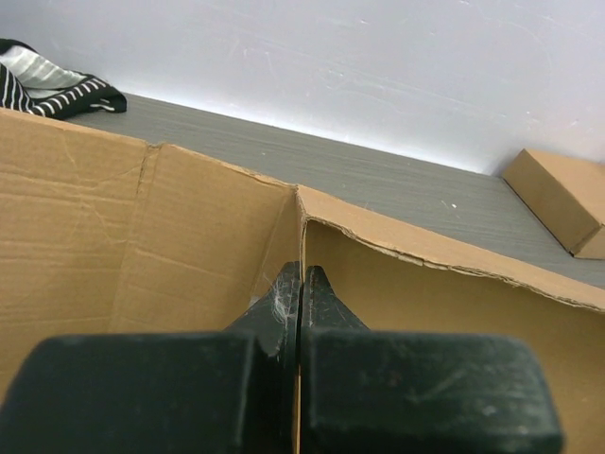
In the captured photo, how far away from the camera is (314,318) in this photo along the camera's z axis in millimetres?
92

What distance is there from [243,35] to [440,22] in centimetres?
25.5

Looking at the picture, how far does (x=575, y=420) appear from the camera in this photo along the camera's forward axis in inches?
9.23

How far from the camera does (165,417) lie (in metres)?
0.030

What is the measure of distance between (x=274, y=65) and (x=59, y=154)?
39.3cm

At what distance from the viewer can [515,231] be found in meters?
0.546

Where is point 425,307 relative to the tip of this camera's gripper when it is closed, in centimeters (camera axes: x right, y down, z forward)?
(6.7, 2.5, 4.6)

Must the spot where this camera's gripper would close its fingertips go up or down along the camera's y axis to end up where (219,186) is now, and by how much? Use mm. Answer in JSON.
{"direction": "up", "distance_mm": 36}

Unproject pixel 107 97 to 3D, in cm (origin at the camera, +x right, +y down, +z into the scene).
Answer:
(-22.0, -14.7, 41.2)

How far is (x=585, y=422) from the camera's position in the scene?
23.5 centimetres

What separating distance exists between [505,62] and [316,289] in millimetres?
569

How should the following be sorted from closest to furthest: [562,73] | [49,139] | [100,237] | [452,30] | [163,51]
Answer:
1. [49,139]
2. [100,237]
3. [163,51]
4. [452,30]
5. [562,73]

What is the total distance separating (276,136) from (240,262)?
0.348 metres

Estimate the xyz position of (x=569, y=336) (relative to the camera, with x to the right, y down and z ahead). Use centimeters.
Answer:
(15.2, 6.1, 20.8)

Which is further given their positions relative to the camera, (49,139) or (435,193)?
(435,193)

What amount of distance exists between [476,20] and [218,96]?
35.8cm

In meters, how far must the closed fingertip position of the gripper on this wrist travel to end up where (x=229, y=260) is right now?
0.051

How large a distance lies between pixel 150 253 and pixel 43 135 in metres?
0.066

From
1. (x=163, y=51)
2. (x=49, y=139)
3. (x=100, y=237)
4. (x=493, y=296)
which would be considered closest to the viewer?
(x=49, y=139)

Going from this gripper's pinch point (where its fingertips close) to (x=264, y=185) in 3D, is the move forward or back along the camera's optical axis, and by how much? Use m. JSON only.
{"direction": "forward", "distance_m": 0.024}

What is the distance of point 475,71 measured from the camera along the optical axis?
53.4cm

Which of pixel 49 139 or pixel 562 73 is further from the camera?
pixel 562 73

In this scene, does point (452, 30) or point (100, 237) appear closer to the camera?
point (100, 237)

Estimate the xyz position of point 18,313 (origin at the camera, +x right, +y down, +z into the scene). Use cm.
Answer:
(-13.2, 3.9, 17.0)

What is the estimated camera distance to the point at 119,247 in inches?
6.83

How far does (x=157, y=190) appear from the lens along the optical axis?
0.169 metres

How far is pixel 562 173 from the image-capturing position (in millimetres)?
597
